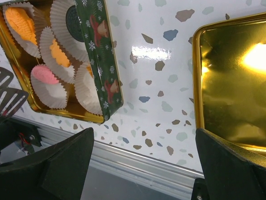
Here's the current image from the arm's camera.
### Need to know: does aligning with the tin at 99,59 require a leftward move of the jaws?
yep

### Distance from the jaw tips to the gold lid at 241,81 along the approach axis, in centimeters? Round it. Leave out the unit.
8

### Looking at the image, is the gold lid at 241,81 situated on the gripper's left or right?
right

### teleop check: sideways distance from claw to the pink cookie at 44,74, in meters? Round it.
0.17 to the left

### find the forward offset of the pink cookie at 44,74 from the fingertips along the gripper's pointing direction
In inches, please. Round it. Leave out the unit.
6

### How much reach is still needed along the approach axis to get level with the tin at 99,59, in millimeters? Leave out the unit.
116

